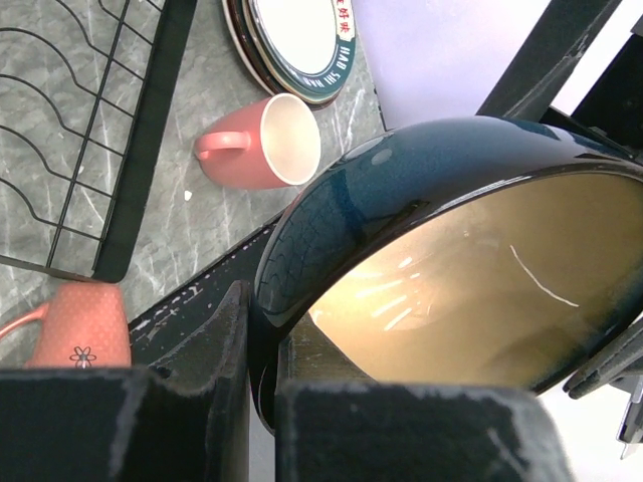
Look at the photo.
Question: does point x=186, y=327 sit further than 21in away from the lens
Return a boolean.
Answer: false

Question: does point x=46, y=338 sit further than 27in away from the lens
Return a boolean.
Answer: false

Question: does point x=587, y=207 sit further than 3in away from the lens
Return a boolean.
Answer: true

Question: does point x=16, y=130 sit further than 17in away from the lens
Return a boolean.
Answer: false

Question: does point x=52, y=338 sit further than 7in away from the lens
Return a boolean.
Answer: true

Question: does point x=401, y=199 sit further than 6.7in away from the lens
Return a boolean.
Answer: false

